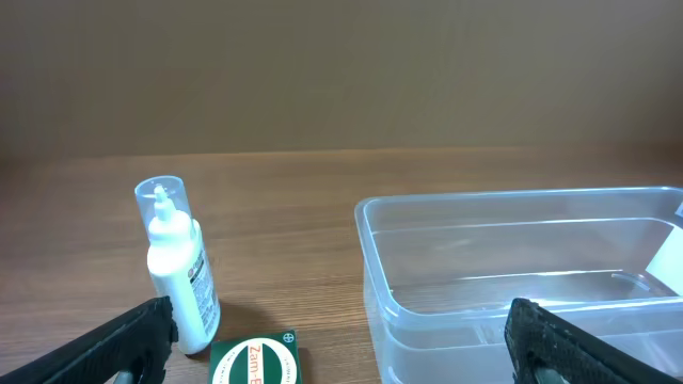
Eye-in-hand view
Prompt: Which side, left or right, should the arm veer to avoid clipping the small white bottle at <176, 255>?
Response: right

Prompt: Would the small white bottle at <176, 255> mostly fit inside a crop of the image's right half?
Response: no

